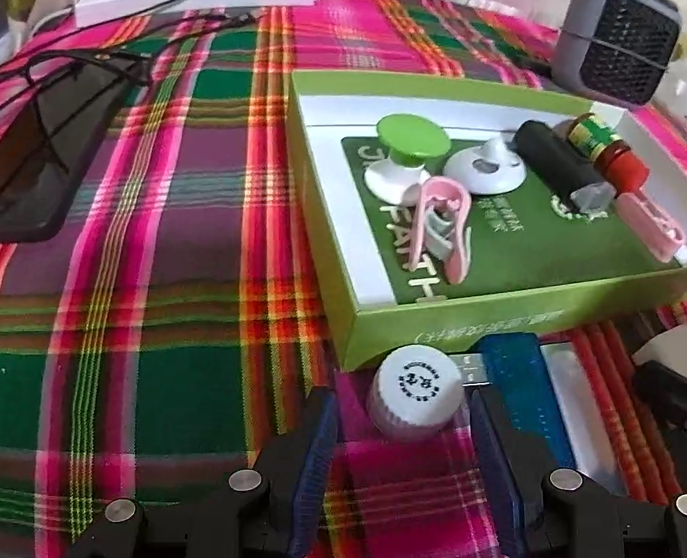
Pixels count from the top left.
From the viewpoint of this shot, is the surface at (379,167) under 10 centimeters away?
no
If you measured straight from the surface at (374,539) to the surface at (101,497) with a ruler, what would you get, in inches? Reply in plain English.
The actual distance between the surface at (374,539) and the surface at (101,497) is close to 3.3 inches.
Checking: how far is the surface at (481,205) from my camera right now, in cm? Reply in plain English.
The range from the camera to the surface at (481,205) is 19.7 centimeters.
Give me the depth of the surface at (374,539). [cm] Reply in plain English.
Measured from the camera, the surface at (374,539) is 10.6 centimeters away.
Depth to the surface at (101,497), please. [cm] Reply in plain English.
From the lens, the surface at (101,497) is about 10.2 centimeters away.
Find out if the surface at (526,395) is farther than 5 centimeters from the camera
yes
